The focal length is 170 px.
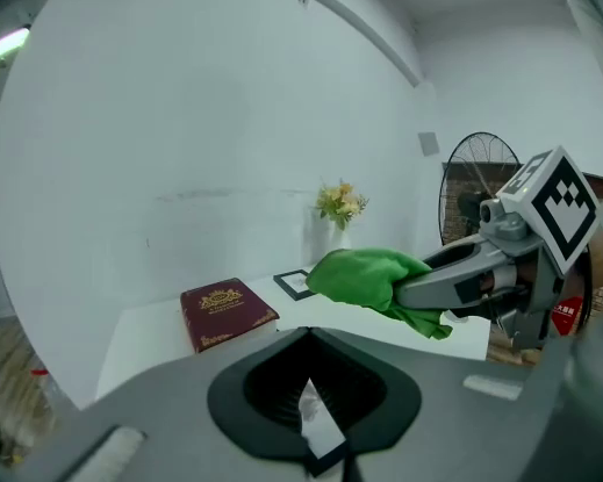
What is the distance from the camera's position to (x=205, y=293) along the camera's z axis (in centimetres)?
37.9

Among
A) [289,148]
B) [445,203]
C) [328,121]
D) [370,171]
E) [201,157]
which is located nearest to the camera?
[201,157]

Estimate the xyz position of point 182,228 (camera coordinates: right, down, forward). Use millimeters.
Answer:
(-314, -36, 416)

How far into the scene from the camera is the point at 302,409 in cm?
16.9

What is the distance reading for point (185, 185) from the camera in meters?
0.402

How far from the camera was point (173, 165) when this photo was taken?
37.5 centimetres

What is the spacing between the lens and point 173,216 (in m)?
0.398

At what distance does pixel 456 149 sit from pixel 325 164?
1342 mm

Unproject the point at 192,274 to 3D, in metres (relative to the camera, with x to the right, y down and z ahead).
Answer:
(-0.307, 0.093, 0.444)

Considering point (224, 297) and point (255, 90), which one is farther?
point (255, 90)

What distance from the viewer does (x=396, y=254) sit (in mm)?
148

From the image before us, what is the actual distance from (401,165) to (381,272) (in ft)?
4.014

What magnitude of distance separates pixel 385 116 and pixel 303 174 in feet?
2.476

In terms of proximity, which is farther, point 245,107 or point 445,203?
point 445,203

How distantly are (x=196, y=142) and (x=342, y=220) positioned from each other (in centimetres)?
47.0

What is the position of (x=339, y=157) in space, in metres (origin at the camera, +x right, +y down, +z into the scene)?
(0.162, -0.359, 0.702)

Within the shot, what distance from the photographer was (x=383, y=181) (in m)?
0.937

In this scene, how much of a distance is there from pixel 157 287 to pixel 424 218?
1.928m

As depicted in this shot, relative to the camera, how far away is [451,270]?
11.5 cm

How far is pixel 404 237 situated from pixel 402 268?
1295 millimetres

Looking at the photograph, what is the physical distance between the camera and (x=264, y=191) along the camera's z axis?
537 mm

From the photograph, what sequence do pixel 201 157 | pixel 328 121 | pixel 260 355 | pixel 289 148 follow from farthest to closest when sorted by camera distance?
1. pixel 328 121
2. pixel 289 148
3. pixel 201 157
4. pixel 260 355

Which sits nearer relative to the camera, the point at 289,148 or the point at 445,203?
the point at 289,148
